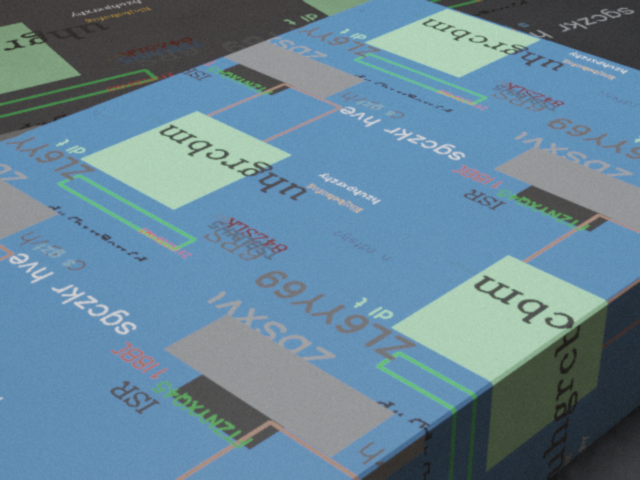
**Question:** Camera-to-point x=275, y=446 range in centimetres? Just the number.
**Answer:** 29.3

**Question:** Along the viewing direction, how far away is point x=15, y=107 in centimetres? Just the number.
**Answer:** 56.5

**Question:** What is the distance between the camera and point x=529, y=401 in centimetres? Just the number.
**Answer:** 33.1

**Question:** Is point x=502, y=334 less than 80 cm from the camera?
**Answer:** yes

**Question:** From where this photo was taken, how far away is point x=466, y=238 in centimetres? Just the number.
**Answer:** 37.1

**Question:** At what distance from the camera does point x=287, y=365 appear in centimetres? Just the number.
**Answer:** 31.9

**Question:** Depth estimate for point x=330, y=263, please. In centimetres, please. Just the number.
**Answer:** 35.9

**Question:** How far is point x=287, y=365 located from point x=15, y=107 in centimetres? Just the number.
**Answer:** 29.1

